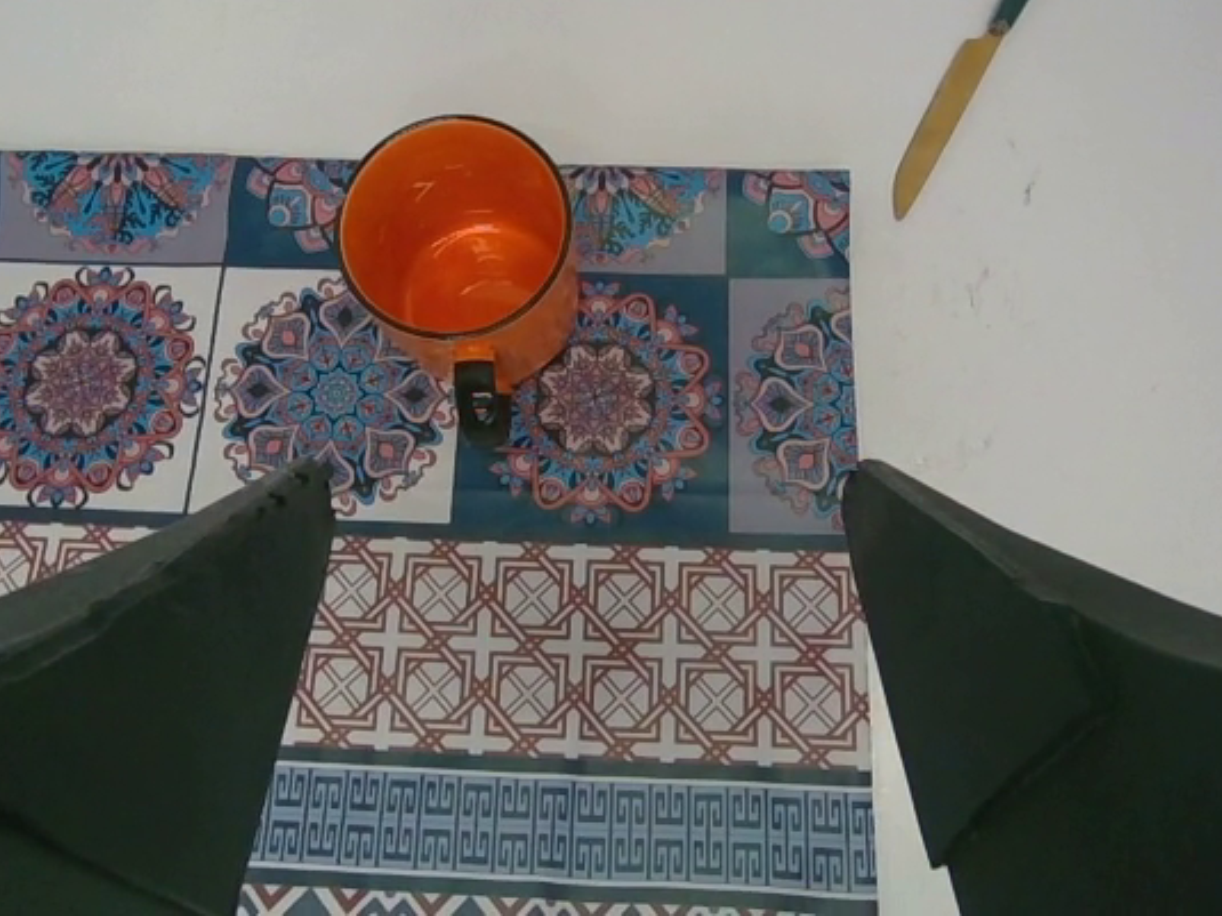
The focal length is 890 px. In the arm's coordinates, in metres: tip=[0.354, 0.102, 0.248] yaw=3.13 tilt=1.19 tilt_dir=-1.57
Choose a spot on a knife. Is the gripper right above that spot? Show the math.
Knife: pixel (967, 69)
Spot straight below the gripper: (614, 586)
Offset right in the picture ≈ 0.173 m
Offset up in the picture ≈ 0.245 m
Picture right, in the arm's axes = (cos(yaw), sin(yaw)) = (cos(3.13), sin(3.13)) = (-1.000, 0.012)
Picture up, in the arm's axes = (-sin(yaw), cos(yaw)) = (-0.012, -1.000)
Move = offset right × picture right + offset up × picture up = 0.173 × (-1.000, 0.012) + 0.245 × (-0.012, -1.000) = (-0.176, -0.243) m
Target = tip + move = (0.354, 0.102) + (-0.176, -0.243) = (0.178, -0.141) m
Length of the move = √((-0.176)² + (-0.243)²) = 0.300 m
Lined up (within 0.02 m)? 0.300 ≥ 0.02, so no
